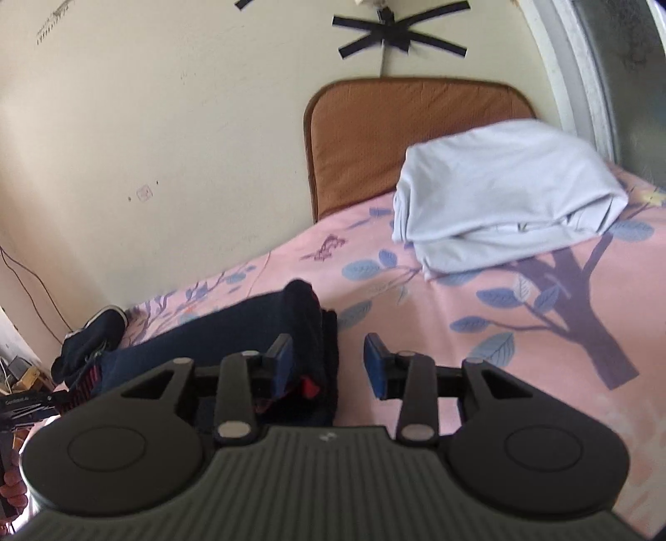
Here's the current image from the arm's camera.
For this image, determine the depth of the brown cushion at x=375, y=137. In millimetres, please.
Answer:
452
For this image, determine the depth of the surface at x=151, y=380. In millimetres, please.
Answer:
75
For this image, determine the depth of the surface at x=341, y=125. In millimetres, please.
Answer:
448
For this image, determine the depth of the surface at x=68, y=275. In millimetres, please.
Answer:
630
